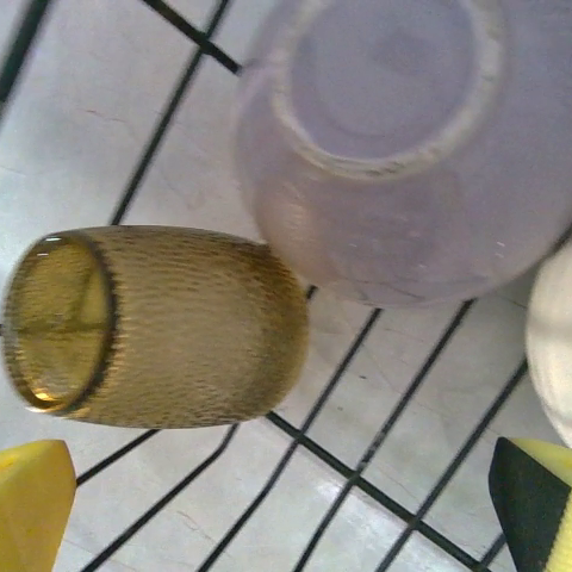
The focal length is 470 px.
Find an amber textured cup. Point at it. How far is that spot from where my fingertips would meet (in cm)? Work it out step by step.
Where the fingertips would meet: pixel (281, 464), depth ≈ 9.3 cm
Amber textured cup: pixel (138, 327), depth ≈ 11.7 cm
Ahead = object depth − fingertip depth = 11.7 − 9.3 = 2.4 cm
Right of the fingertips ≈ -3.5 cm
Down from the fingertips ≈ -2.5 cm
Distance = √(ahead² + right² + down²) = √(2.4² + (-3.5)² + (-2.5)²) = 4.9 cm
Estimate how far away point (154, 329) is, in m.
0.12
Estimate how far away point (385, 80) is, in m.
0.10
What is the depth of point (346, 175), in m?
0.11
